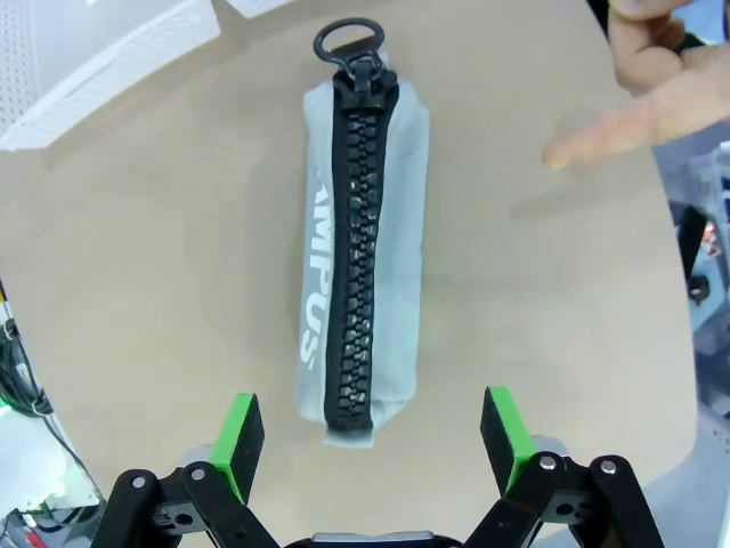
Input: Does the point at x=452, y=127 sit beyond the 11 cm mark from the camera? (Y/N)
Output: Y
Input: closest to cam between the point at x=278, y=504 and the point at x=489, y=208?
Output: Going with the point at x=489, y=208.
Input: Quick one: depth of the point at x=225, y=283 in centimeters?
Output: Somewhere near 29.5 cm.
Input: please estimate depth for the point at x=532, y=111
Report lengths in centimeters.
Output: 26.8 cm from the camera.
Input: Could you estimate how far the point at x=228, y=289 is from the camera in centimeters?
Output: The point at x=228, y=289 sits about 29.5 cm away.
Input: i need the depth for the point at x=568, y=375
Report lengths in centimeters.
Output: It's about 29.9 cm away.
